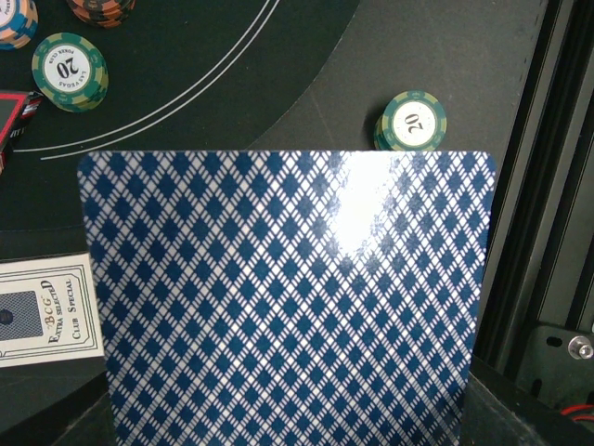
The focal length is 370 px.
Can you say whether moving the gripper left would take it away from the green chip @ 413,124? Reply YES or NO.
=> YES.
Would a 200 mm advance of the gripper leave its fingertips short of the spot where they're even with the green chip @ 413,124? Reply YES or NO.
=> NO.
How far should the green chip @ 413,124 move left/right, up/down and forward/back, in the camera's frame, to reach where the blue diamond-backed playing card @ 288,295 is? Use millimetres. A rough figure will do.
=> left by 71, down by 71, back by 163
